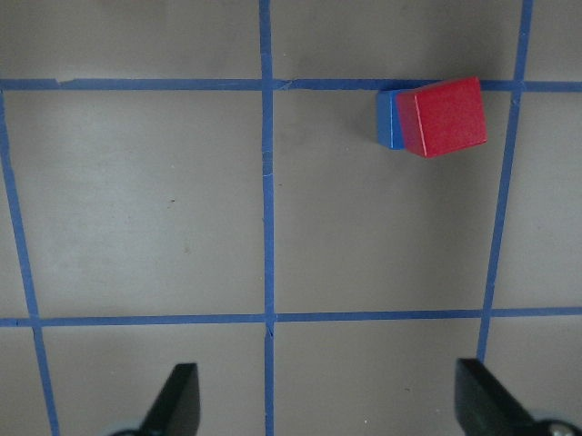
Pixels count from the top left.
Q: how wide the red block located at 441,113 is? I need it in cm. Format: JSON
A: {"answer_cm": 6.2}
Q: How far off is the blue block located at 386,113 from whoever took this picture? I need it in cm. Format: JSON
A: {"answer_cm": 36.5}
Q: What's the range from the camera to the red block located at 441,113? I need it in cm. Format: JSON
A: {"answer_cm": 30.8}
